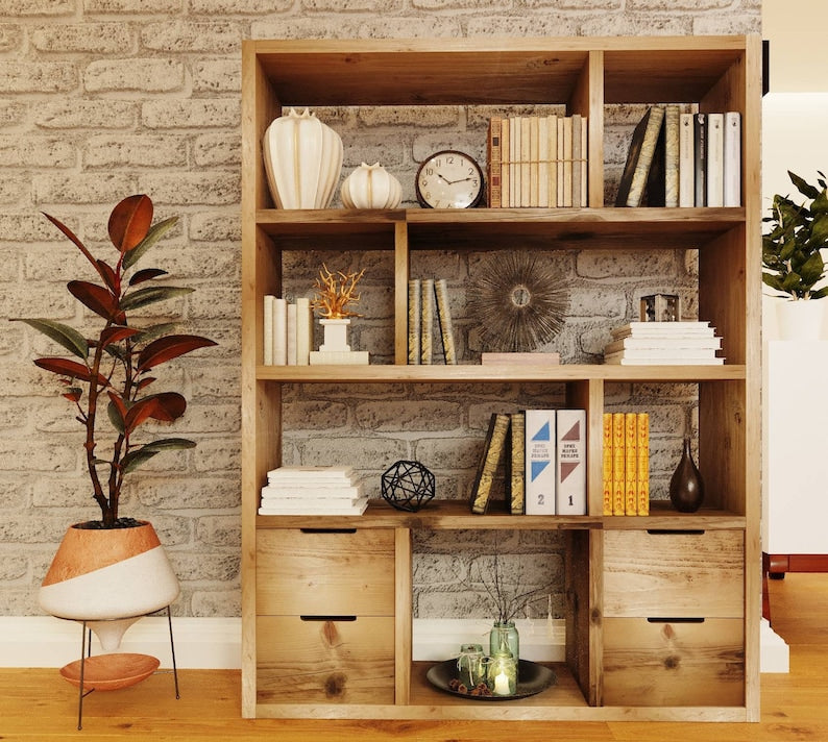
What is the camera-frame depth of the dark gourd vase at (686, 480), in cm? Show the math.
Edge pixels: (686, 437), (686, 513)
True size across the view ~ 19.0 cm
Size in the image = 513 - 437 = 76 px
Focal length ~ 790 px
Depth = focal length * true size / size in the image = 790 * 19.0 / 76 = 197.5 cm
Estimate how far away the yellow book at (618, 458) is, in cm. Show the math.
Edge pixels: (619, 412), (618, 515)
True size across the view ~ 25.7 cm
Size in the image = sqrt((619 - 618)**2 + (515 - 412)**2) = 103 px
Depth = focal length * true size / size in the image = 790 * 25.7 / 103 = 197.1 cm
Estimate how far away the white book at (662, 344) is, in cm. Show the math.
Edge pixels: (606, 345), (720, 342)
True size across the view ~ 28.0 cm
Size in the image = sqrt((720 - 606)**2 + (345 - 342)**2) = 114 px
Depth = focal length * true size / size in the image = 790 * 28.0 / 114 = 194.0 cm
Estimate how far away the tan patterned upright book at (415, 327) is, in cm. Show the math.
Edge pixels: (415, 279), (413, 364)
True size across the view ~ 21.3 cm
Size in the image = sqrt((415 - 413)**2 + (364 - 279)**2) = 85 px
Depth = focal length * true size / size in the image = 790 * 21.3 / 85 = 198.0 cm
